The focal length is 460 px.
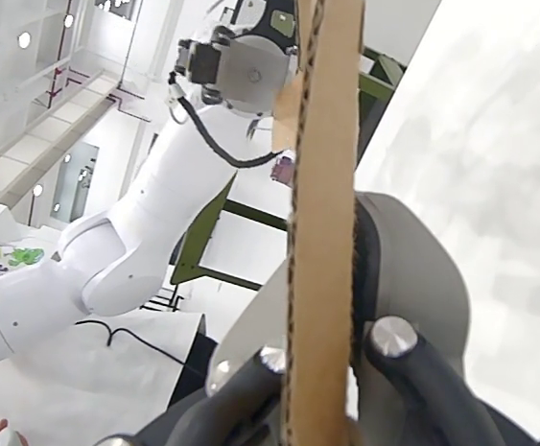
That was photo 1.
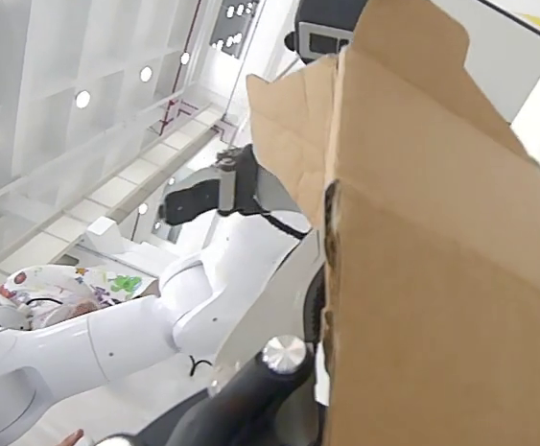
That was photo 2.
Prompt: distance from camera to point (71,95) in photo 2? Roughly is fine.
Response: 560cm

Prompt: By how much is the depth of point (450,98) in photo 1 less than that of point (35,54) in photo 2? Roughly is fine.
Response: 452cm

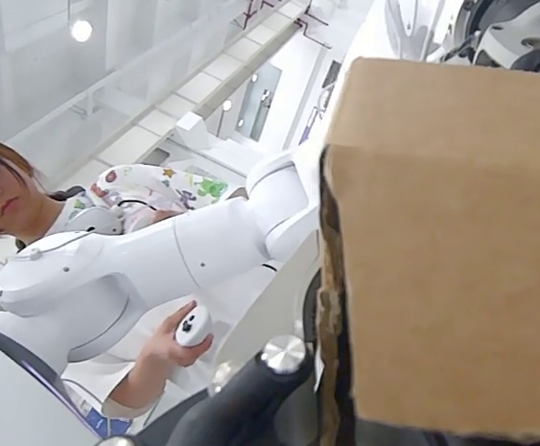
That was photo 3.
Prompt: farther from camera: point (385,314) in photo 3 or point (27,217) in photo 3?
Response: point (27,217) in photo 3

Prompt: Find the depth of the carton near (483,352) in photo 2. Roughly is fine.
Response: 7cm

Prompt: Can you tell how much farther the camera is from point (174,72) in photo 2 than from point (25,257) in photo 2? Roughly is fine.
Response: 144cm

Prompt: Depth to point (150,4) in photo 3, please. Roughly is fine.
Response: 540cm

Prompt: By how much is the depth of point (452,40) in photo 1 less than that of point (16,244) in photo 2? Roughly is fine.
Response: 505cm

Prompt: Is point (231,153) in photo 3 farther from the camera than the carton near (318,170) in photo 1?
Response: yes

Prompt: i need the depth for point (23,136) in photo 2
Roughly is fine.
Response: 540cm

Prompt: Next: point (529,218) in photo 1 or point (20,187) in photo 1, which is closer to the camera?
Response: point (529,218) in photo 1

